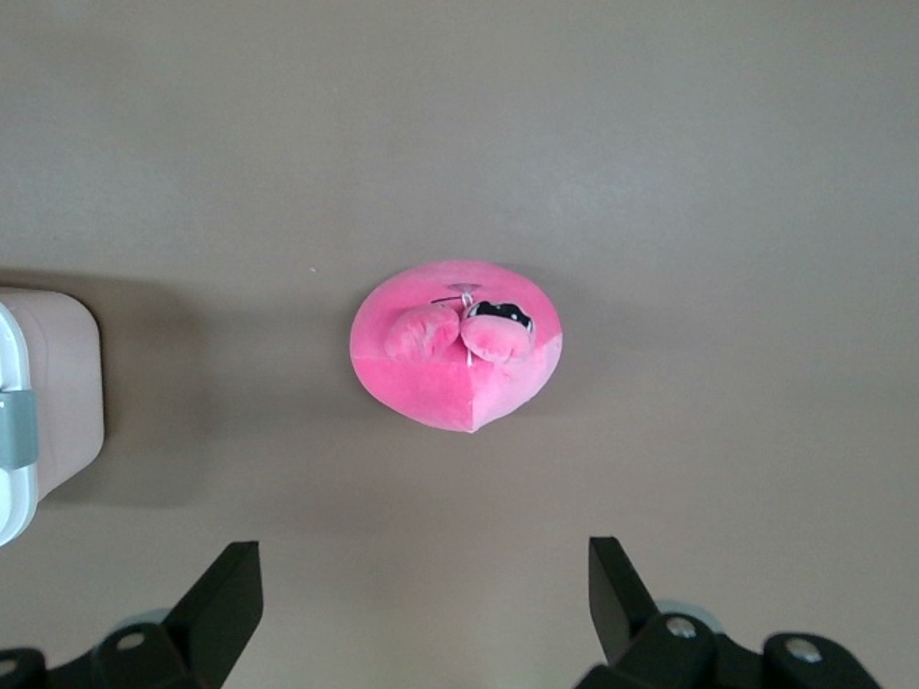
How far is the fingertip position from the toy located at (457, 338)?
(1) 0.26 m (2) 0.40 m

1

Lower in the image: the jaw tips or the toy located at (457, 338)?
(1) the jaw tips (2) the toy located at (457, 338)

1

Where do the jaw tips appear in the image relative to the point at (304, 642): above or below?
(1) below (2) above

2

